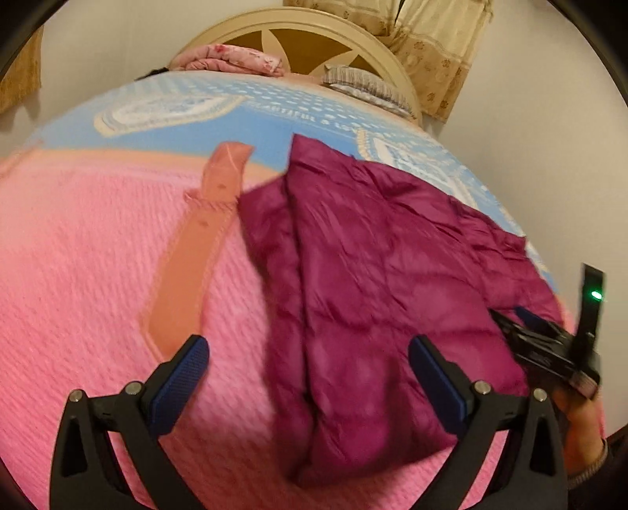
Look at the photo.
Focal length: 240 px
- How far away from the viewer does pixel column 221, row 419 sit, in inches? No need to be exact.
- Around 4 in.
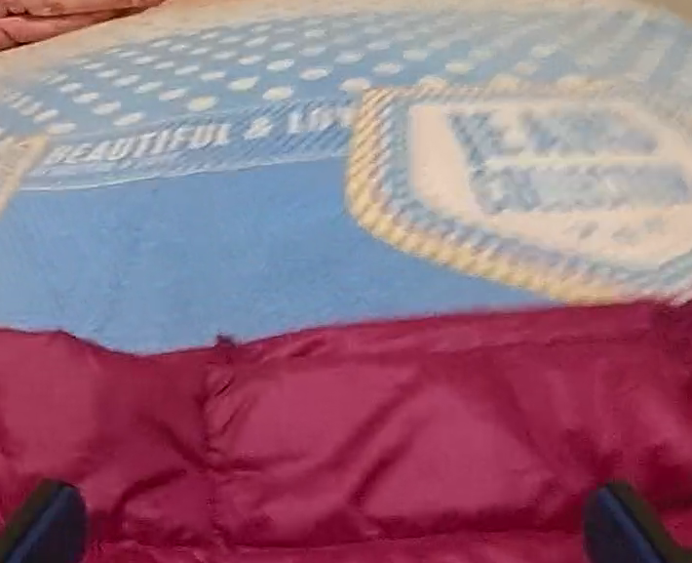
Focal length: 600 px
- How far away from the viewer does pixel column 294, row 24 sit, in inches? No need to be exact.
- Around 31 in.
